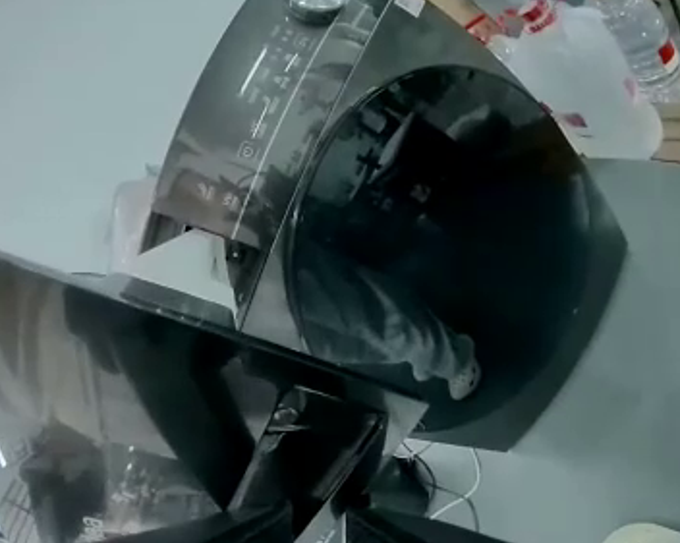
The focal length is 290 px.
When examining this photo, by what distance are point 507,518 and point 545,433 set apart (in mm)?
230

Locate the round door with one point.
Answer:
[478,244]

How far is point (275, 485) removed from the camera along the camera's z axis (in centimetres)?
8.4

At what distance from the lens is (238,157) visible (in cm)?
28.7

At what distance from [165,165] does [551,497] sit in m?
0.864

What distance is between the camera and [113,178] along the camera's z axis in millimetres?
877

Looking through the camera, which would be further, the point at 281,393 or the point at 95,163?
the point at 95,163

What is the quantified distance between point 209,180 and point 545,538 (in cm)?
86.6

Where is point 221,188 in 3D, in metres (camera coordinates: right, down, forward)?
(-0.117, -0.088, 0.288)

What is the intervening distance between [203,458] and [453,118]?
847 mm

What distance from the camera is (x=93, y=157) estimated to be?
842 millimetres

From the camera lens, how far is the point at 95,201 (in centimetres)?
86.7

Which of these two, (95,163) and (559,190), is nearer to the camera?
(559,190)

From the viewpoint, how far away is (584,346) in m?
0.502

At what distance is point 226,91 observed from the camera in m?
0.274

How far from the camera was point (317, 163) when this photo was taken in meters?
0.281

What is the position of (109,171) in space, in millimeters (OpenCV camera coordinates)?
(-776, -396, 868)

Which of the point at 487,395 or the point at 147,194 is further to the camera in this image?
the point at 487,395
